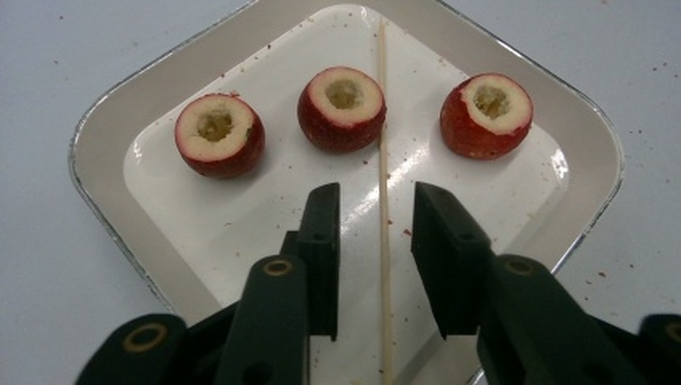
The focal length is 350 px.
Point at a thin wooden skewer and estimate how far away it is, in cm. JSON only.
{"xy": [386, 320], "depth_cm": 11.0}
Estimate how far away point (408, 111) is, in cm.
14.2
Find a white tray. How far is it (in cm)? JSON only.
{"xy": [195, 226], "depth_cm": 12.1}
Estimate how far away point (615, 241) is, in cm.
12.5
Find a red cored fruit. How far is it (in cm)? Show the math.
Location: (219, 124)
Edge pixels: (175, 135), (264, 135)
Size in the image = 264 - 175 = 89 px
Physical size: about 2.9 cm
Distance from the camera = focal length * physical size / size in the image = 350 * 2.9 / 89 = 11.4 cm
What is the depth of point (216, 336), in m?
0.061
